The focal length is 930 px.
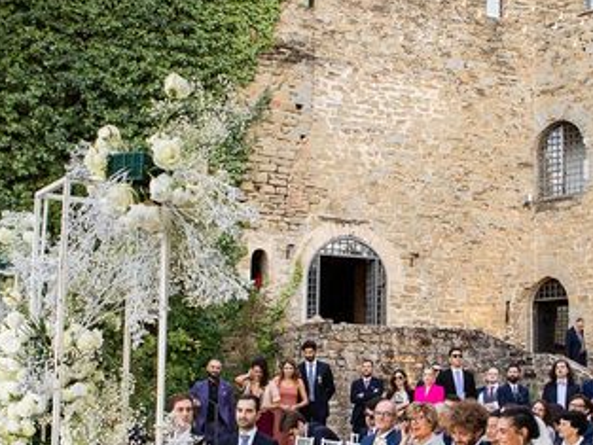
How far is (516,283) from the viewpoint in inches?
749

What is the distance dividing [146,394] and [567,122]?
11.1m

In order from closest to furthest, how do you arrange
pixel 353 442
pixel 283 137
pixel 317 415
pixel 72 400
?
1. pixel 72 400
2. pixel 353 442
3. pixel 317 415
4. pixel 283 137

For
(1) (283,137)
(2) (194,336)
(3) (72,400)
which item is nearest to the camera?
(3) (72,400)

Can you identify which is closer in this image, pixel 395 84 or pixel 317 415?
pixel 317 415

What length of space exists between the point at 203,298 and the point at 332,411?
11.0m

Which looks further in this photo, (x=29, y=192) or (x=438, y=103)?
(x=438, y=103)

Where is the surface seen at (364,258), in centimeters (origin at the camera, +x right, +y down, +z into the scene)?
(133, 70, 1808)

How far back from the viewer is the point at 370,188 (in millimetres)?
18044

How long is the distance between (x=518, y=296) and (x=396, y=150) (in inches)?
157

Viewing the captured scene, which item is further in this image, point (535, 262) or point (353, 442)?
point (535, 262)

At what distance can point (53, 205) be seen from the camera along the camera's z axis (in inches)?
547

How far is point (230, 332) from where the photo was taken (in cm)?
1519

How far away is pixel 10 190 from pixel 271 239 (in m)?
4.51

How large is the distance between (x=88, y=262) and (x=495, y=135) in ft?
54.1

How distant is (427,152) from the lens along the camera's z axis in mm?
18631

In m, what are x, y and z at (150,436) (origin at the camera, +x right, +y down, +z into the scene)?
(-1.19, 1.76, 7.75)

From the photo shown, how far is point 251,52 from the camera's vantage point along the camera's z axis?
17.2 meters

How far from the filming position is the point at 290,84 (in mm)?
17670

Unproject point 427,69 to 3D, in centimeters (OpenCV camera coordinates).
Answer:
(264, -308, 1889)

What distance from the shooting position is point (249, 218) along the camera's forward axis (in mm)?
3470

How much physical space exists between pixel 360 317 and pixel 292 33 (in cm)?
570

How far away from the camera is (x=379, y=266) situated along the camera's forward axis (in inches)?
711
